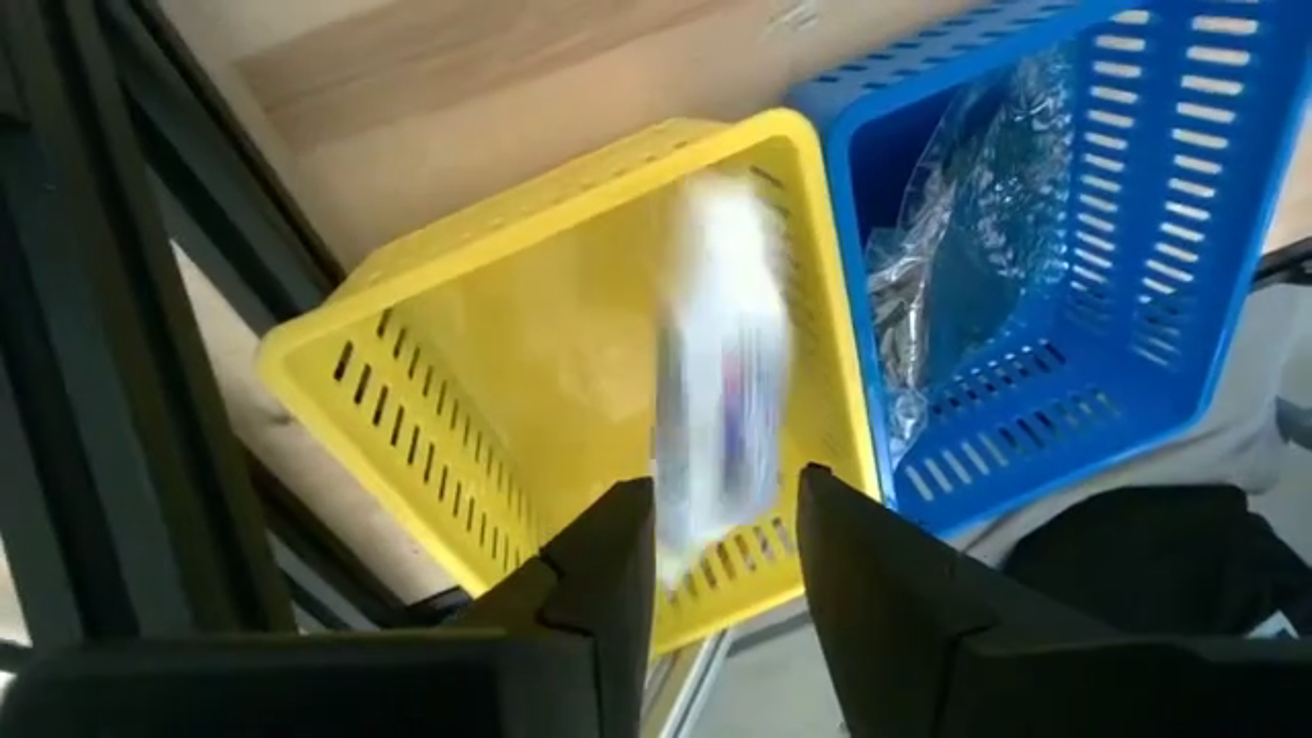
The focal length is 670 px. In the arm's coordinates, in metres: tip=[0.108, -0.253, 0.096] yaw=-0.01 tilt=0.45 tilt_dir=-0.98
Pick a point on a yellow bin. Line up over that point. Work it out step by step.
Yellow bin: pixel (513, 351)
Where the gripper would land: (602, 216)
Gap right in the image ≈ -0.030 m
Gap up in the image ≈ -0.039 m
Image right, in the arm's axes = (cos(yaw), sin(yaw)) = (cos(-0.01), sin(-0.01)) = (1.000, -0.010)
Image up, in the arm's axes = (-sin(yaw), cos(yaw)) = (0.010, 1.000)
Move = gap right * image right + gap up * image up = -0.030 * (1.000, -0.010) + (-0.039) * (0.010, 1.000) = (-0.030, -0.039) m
New position = tip + move = (0.108, -0.253) + (-0.030, -0.039) = (0.078, -0.292) m
Length of the move = sqrt((-0.030)^2 + (-0.039)^2) = 0.049 m
Lined up before moving (within 0.02 m)? 0.049 >= 0.02, so no
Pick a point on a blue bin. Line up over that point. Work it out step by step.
Blue bin: pixel (1110, 244)
Where the gripper would land: (602, 216)
Gap right in the image ≈ 0.158 m
Gap up in the image ≈ -0.021 m
Image right, in the arm's axes = (cos(yaw), sin(yaw)) = (cos(-0.01), sin(-0.01)) = (1.000, -0.010)
Image up, in the arm's axes = (-sin(yaw), cos(yaw)) = (0.010, 1.000)
Move = gap right * image right + gap up * image up = 0.158 * (1.000, -0.010) + (-0.021) * (0.010, 1.000) = (0.158, -0.023) m
New position = tip + move = (0.108, -0.253) + (0.158, -0.023) = (0.266, -0.276) m
Length of the move = sqrt(0.158^2 + (-0.023)^2) = 0.160 m
Lined up before moving (within 0.02 m)? 0.160 >= 0.02, so no
